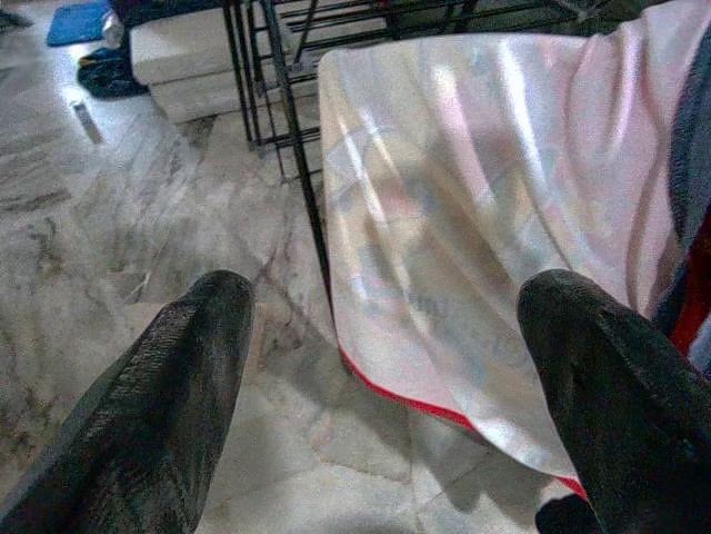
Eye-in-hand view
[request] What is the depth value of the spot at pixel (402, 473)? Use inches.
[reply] 28.8 inches
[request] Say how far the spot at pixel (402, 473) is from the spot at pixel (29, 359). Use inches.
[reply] 28.2 inches
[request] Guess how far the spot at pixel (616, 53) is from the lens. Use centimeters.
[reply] 21.3 centimeters
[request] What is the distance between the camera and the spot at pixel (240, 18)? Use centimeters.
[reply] 81.8 centimeters
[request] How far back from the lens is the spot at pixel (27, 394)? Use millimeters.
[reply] 805 millimeters
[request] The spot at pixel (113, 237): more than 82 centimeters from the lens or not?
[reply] Yes
